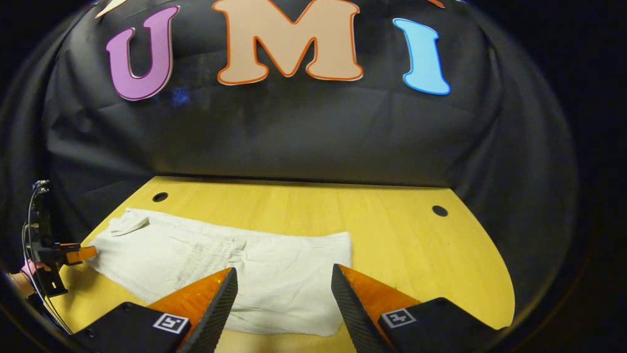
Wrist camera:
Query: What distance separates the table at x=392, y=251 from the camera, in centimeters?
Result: 42.2 cm
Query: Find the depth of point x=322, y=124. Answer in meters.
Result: 0.537 m
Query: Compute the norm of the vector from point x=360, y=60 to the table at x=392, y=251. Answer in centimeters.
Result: 54.8 cm
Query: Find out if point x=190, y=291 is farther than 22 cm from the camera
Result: no
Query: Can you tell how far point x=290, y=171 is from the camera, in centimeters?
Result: 62.3 cm
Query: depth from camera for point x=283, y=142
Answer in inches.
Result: 22.1 in
